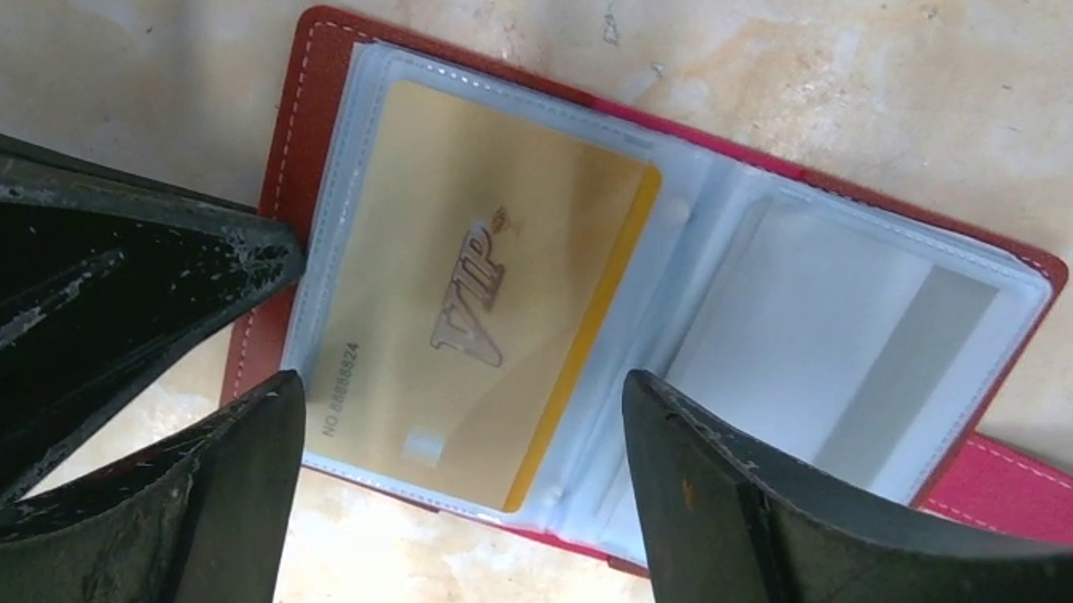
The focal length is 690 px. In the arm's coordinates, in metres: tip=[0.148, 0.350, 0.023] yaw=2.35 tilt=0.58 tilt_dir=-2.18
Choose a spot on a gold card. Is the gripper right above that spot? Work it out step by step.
Gold card: at (475, 302)
Where the gripper would land: (465, 376)
Error right in the image ≈ 0.003 m
Error up in the image ≈ 0.017 m
Image right, in the arm's axes = (cos(yaw), sin(yaw)) = (cos(2.35), sin(2.35)) = (-0.703, 0.711)
Image up, in the arm's axes = (-sin(yaw), cos(yaw)) = (-0.711, -0.703)
Move = error right · image right + error up · image up = 0.003 · (-0.703, 0.711) + 0.017 · (-0.711, -0.703) = (-0.014, -0.010) m
New position = tip + move = (0.148, 0.350) + (-0.014, -0.010) = (0.134, 0.340) m
Length of the move = √((-0.014)² + (-0.010)²) = 0.017 m
Lined up (within 0.02 m)? 0.017 < 0.02, so yes
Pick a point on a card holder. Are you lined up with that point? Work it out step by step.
Card holder: at (303, 107)
Where the gripper would land: (465, 376)
Error right in the image ≈ -0.034 m
Error up in the image ≈ 0.056 m
Image right, in the arm's axes = (cos(yaw), sin(yaw)) = (cos(2.35), sin(2.35)) = (-0.703, 0.711)
Image up, in the arm's axes = (-sin(yaw), cos(yaw)) = (-0.711, -0.703)
Move = error right · image right + error up · image up = -0.034 · (-0.703, 0.711) + 0.056 · (-0.711, -0.703) = (-0.016, -0.064) m
New position = tip + move = (0.148, 0.350) + (-0.016, -0.064) = (0.132, 0.286) m
Length of the move = √((-0.016)² + (-0.064)²) = 0.066 m
Lined up (within 0.02 m)? 0.066 ≥ 0.02, so no
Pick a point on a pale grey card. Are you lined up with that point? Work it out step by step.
Pale grey card: at (844, 340)
Where the gripper would land: (465, 376)
Error right in the image ≈ 0.079 m
Error up in the image ≈ 0.012 m
Image right, in the arm's axes = (cos(yaw), sin(yaw)) = (cos(2.35), sin(2.35)) = (-0.703, 0.711)
Image up, in the arm's axes = (-sin(yaw), cos(yaw)) = (-0.711, -0.703)
Move = error right · image right + error up · image up = 0.079 · (-0.703, 0.711) + 0.012 · (-0.711, -0.703) = (-0.064, 0.048) m
New position = tip + move = (0.148, 0.350) + (-0.064, 0.048) = (0.084, 0.398) m
Length of the move = √((-0.064)² + 0.048²) = 0.080 m
Lined up (within 0.02 m)? 0.080 ≥ 0.02, so no
